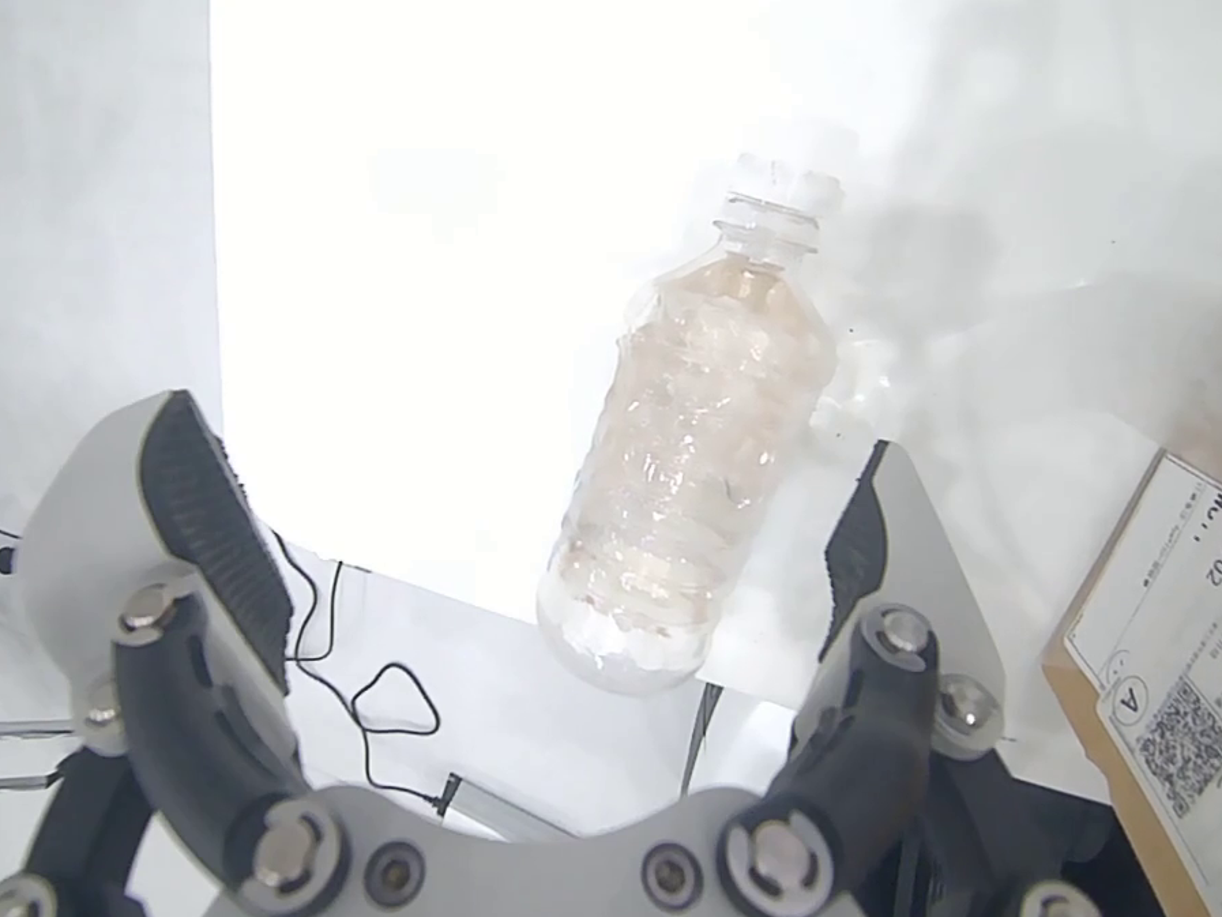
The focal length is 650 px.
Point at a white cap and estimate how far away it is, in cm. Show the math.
Location: (808, 192)
Endpoints: (735, 170), (839, 202)
Size in pixels = √((839 − 735)² + (202 − 170)²) = 109 px
True size ≈ 3.6 cm
Distance = focal length × true size / size in pixels = 650 × 3.6 / 109 = 21.5 cm
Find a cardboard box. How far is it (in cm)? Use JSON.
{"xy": [1207, 572], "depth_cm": 16.9}
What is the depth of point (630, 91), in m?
0.222
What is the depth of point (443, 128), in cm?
24.6
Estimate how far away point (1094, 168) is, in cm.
18.8
